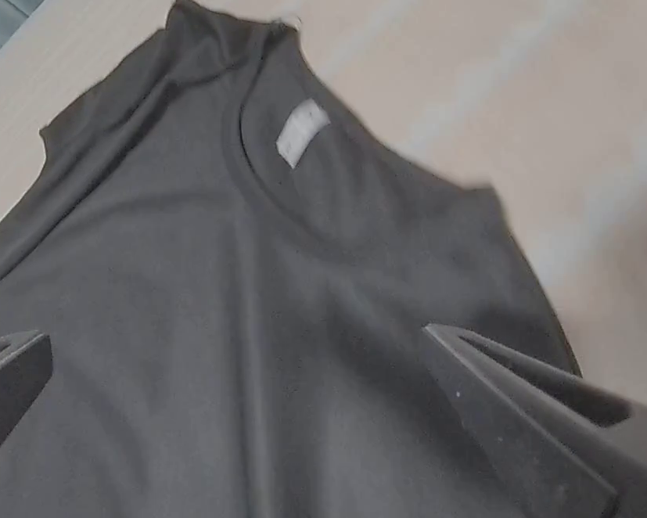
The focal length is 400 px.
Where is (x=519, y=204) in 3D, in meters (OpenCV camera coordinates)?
(0.075, -0.017, 0.153)

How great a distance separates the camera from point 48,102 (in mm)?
420

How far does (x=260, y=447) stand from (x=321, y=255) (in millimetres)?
83

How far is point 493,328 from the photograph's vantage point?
0.471 feet

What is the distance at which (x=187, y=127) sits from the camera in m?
0.248

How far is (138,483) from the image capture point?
7.15 inches

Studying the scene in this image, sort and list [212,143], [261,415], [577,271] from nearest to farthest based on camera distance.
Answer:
1. [577,271]
2. [261,415]
3. [212,143]

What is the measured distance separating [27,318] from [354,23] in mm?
316

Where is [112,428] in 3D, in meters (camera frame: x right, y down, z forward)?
(-0.105, 0.096, 0.199)

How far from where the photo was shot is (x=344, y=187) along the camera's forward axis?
186 millimetres

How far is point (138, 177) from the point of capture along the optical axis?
0.836 ft

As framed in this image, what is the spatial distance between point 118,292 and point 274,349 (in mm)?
116

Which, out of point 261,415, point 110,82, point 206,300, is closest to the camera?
point 261,415

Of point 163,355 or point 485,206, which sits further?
point 163,355

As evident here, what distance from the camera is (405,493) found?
13.8 cm

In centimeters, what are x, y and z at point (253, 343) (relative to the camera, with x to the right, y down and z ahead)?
(-2.9, 3.8, 18.1)

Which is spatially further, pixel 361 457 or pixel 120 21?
pixel 120 21

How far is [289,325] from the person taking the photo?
17.7cm

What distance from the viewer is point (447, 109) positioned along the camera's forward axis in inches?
6.98

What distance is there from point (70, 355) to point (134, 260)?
0.254ft

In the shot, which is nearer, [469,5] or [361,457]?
[361,457]

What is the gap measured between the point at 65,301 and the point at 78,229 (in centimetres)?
5.6

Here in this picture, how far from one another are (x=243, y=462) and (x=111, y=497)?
85 mm
